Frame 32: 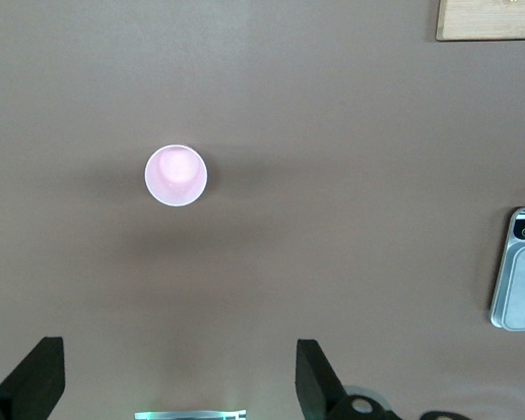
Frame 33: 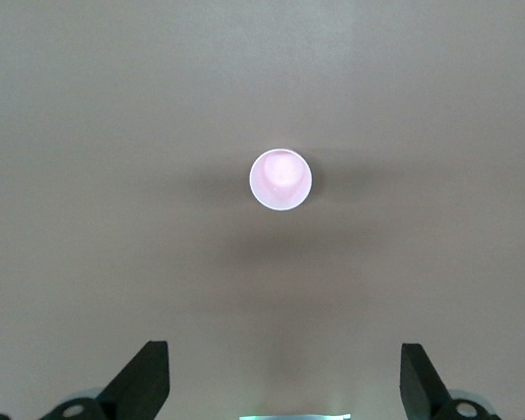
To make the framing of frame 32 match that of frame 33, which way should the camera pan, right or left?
left
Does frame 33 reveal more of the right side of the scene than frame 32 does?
no
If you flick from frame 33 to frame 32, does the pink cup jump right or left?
left
